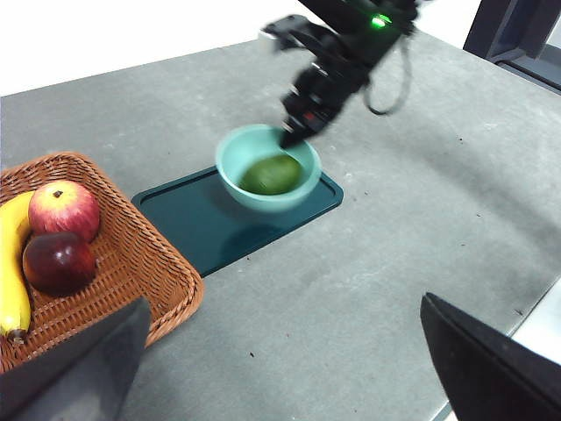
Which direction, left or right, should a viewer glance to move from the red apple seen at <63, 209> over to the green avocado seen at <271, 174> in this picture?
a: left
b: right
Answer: b
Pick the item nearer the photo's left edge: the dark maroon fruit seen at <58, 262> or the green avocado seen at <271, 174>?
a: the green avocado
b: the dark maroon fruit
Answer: b
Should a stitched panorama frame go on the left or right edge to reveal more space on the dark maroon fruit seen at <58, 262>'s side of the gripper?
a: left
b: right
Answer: a
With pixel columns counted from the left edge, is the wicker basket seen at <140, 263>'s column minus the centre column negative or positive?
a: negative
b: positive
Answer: a
